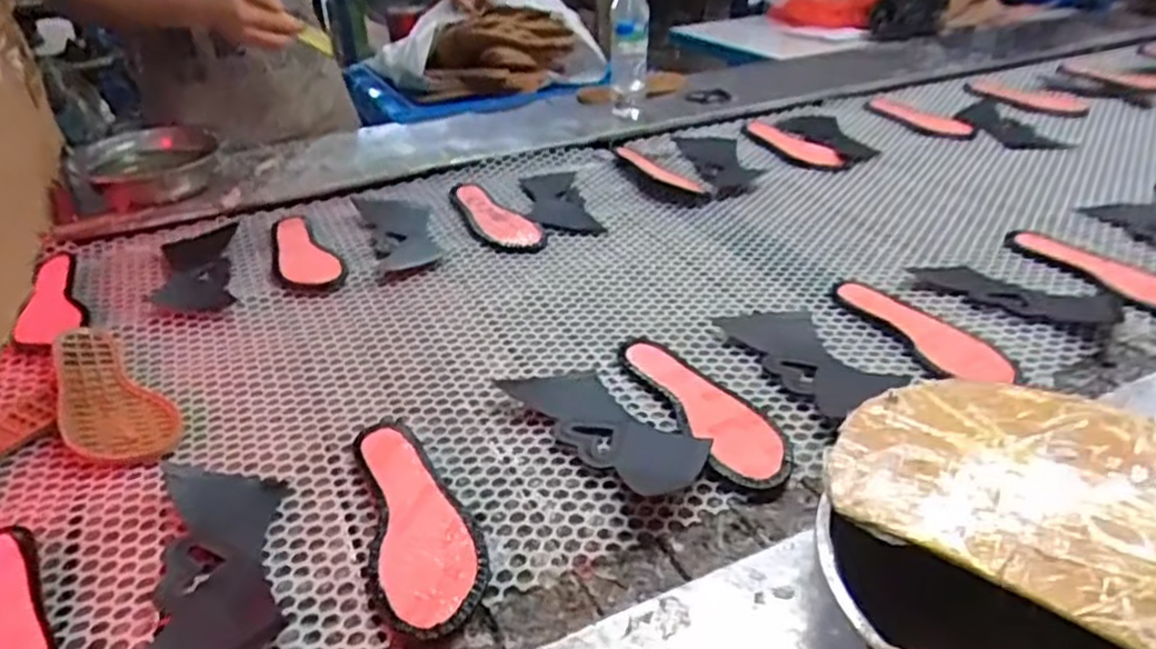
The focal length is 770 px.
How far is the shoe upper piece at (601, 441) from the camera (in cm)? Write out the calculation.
Edges: (507, 379), (688, 486)
Actual size ≈ 17.8 cm
Size in the image = √((688 − 507)² + (486 − 379)²) = 210 px
Distance from the camera = focal length × actual size / size in the image = 770 × 17.8 / 210 = 65.3 cm
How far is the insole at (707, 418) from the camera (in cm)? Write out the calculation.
Edges: (635, 339), (781, 484)
Actual size ≈ 18.1 cm
Size in the image = √((781 − 635)² + (484 − 339)²) = 206 px
Distance from the camera = focal length × actual size / size in the image = 770 × 18.1 / 206 = 67.7 cm
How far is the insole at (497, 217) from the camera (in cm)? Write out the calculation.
Edges: (450, 191), (539, 249)
Actual size ≈ 14.3 cm
Size in the image = √((539 − 450)² + (249 − 191)²) = 106 px
Distance from the camera = focal length × actual size / size in the image = 770 × 14.3 / 106 = 103.9 cm
